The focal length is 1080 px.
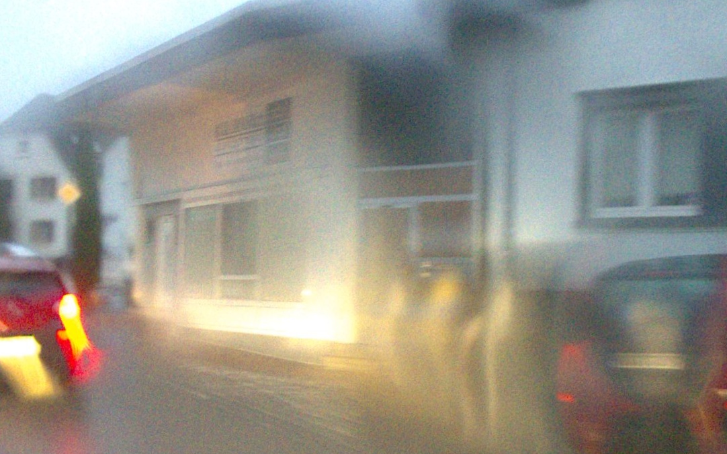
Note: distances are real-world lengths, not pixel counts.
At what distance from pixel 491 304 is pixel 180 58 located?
657cm

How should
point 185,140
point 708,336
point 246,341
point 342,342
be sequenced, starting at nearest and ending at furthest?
point 708,336
point 342,342
point 246,341
point 185,140

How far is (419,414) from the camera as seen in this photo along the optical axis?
10.9 meters

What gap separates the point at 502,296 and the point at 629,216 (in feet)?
5.96

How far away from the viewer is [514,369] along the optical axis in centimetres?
1269

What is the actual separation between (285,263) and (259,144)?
2389mm

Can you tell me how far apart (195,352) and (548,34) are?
8.19m

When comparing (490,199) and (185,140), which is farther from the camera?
(185,140)

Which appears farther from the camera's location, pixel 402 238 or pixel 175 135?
pixel 175 135

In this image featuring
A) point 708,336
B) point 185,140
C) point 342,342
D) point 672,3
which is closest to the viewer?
point 708,336

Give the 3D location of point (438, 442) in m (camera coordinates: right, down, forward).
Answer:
(0.64, 1.76, 9.33)

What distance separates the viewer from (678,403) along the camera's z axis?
7854 millimetres

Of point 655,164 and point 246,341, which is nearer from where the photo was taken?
point 655,164

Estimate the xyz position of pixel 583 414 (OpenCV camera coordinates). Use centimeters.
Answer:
(167, 137, 835)

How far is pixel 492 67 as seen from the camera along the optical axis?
13.7m

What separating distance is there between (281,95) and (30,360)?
25.1 ft

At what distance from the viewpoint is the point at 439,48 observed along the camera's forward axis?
14.9 meters

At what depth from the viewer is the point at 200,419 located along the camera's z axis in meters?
10.7

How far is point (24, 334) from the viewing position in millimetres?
11522

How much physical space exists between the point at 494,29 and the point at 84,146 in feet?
45.9

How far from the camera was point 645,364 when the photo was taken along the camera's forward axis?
8.02 meters

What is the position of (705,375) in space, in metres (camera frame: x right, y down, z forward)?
(2.43, 1.01, 7.88)

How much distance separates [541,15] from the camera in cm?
1342
